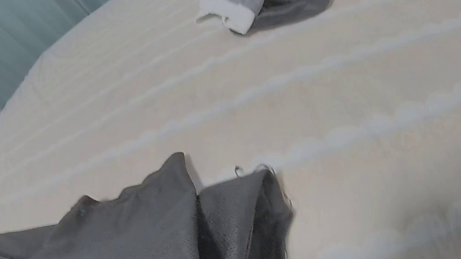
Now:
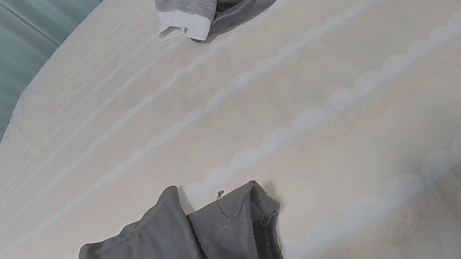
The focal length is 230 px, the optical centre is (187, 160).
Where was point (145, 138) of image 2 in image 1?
[161, 119]
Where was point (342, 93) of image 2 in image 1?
[380, 117]
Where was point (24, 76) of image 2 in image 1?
[48, 37]
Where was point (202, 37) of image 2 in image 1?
[243, 30]
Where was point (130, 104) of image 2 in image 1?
[152, 82]
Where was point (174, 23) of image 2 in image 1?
[215, 10]
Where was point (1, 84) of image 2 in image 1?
[24, 40]
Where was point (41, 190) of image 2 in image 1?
[42, 151]
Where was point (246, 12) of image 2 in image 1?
[293, 14]
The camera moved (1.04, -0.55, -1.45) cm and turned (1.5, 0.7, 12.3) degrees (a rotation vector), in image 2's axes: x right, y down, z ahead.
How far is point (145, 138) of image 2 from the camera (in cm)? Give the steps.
In image 1: (161, 119)
Lens distortion: small
Corrected for the turn = (161, 119) rotated by (-1.5, -0.7, -12.3) degrees = (151, 132)
Parallax in x = 151 - 145 = 6 px, too small to triangulate
Estimated depth ≈ 27.0 cm
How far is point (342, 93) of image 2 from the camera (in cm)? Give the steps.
In image 1: (380, 117)
Lens distortion: too large to triangulate
Estimated depth ≈ 15.2 cm
